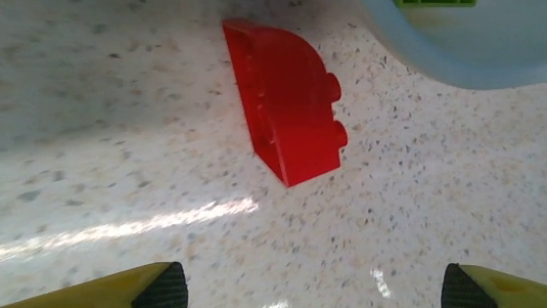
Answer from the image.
Would the right arm have the shorter reach to the white tub located at (472, 72), if arms stood at the photo's left and right edges?
A. yes
B. no
A
Imagine arms parked at each side of the frame. Which arm, right or left, would need to stretch more to reach the white tub located at (472, 72)?
A. right
B. left
B
